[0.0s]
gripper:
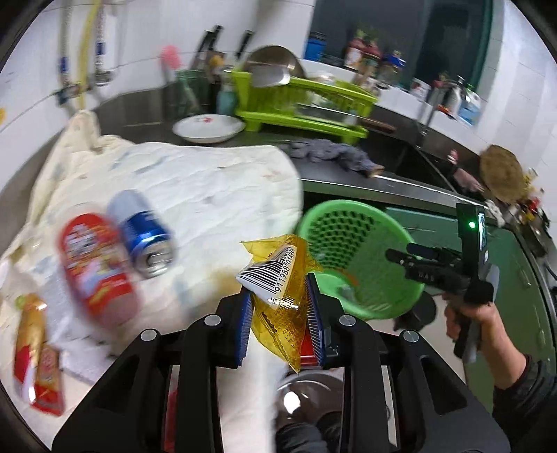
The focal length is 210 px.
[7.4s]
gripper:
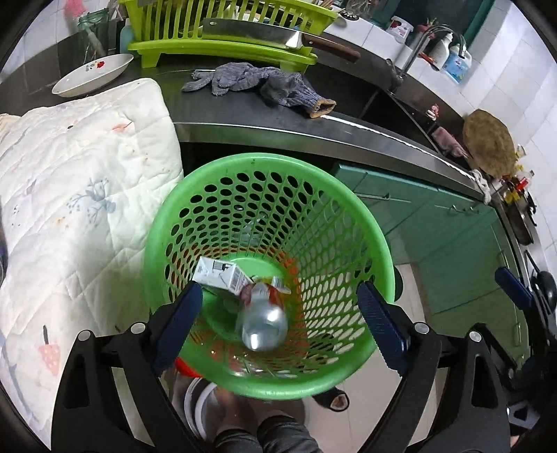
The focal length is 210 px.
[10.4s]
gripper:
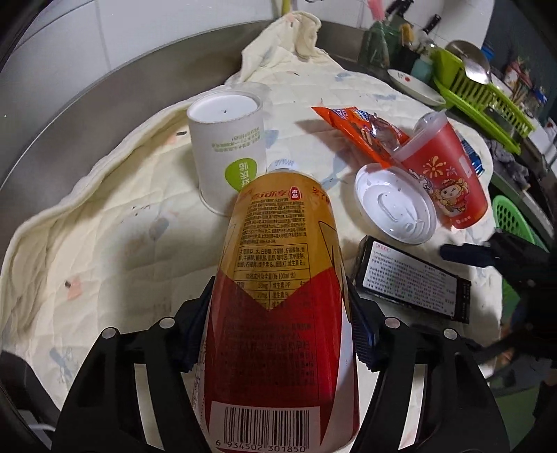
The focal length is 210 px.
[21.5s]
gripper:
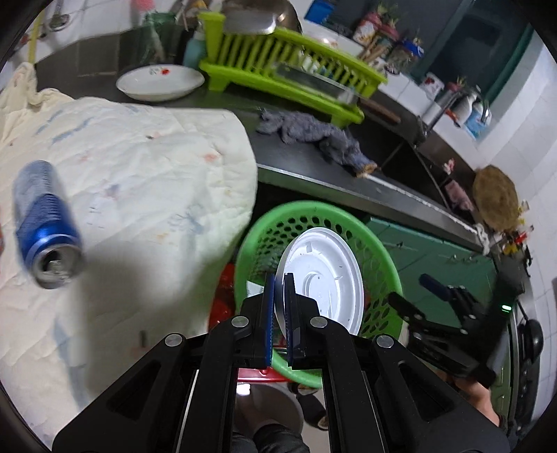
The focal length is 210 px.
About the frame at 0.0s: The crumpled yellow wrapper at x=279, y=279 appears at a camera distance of 10.8 cm.
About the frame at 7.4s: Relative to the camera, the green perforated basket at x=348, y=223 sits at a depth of 28.3 cm.
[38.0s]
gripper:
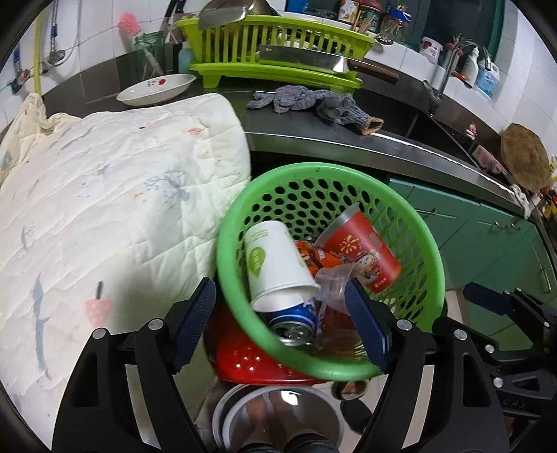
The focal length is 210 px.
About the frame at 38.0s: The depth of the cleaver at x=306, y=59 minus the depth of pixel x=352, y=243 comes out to 7.5 cm.
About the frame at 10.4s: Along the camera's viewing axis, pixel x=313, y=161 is 22.1 cm out.
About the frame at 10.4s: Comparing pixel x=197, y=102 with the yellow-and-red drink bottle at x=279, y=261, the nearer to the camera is the yellow-and-red drink bottle at x=279, y=261.
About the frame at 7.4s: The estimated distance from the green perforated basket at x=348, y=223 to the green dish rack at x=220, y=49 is 38.1 cm.
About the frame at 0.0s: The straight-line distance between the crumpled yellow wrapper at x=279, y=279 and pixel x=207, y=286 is 16.0 cm.
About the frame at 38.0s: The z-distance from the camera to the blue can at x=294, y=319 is 22.9 cm.
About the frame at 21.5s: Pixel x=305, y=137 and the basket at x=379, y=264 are 25.9 cm apart.
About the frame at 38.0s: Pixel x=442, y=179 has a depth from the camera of 32.7 cm.
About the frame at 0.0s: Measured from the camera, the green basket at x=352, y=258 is 55.4 cm away.
